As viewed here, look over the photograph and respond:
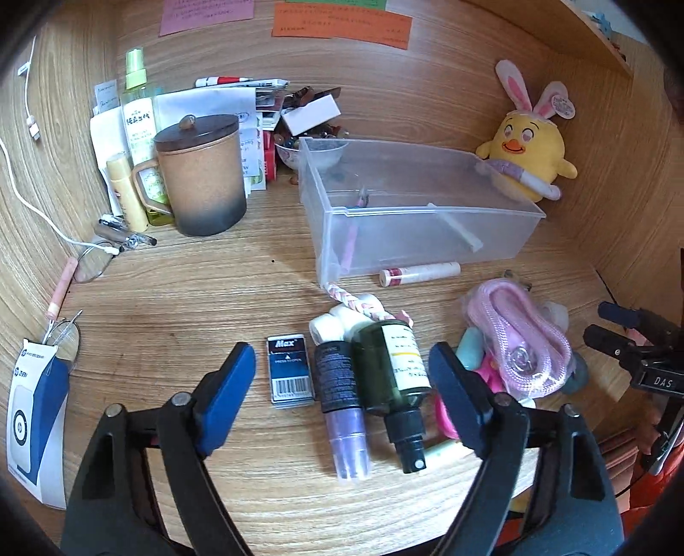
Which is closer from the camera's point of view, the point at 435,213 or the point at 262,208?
the point at 435,213

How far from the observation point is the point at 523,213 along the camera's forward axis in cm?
21.7

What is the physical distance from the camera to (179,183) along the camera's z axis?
197 mm

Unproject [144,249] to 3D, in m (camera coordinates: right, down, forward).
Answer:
(-0.220, -0.031, 0.231)

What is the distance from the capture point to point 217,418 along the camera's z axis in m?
0.068

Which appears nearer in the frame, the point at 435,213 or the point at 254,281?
the point at 435,213

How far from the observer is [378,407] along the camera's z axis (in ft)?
0.428

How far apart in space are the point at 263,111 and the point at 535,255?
0.396 m

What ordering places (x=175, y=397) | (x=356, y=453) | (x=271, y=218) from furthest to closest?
(x=271, y=218), (x=356, y=453), (x=175, y=397)

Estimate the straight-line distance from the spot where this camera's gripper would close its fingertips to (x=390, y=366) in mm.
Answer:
31

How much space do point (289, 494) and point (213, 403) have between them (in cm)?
9.7

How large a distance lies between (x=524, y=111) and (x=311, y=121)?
0.376 metres

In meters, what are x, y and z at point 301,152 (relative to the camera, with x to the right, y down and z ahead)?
(-0.044, -0.134, 0.259)

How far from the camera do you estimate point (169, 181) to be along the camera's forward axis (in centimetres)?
19.7

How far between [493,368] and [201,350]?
0.212 m

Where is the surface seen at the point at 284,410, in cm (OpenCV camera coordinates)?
(-3.7, 8.5, 14.9)

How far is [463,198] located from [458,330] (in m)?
0.246

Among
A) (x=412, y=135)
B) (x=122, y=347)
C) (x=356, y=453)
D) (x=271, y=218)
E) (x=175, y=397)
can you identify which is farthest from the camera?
(x=412, y=135)

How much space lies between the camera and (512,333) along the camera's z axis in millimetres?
167

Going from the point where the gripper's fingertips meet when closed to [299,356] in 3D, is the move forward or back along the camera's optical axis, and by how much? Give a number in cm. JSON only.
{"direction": "forward", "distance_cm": 3.9}

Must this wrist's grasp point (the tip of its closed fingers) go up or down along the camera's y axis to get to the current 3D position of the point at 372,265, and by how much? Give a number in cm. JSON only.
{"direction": "up", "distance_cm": 4.5}

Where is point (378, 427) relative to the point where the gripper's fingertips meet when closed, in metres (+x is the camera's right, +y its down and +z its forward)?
(0.023, 0.060, 0.016)

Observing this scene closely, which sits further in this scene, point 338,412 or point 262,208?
point 262,208

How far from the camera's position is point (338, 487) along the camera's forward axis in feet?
0.387

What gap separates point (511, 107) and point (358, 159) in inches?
14.92

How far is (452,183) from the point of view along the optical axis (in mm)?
357

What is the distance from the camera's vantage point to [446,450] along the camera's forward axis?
12.2cm
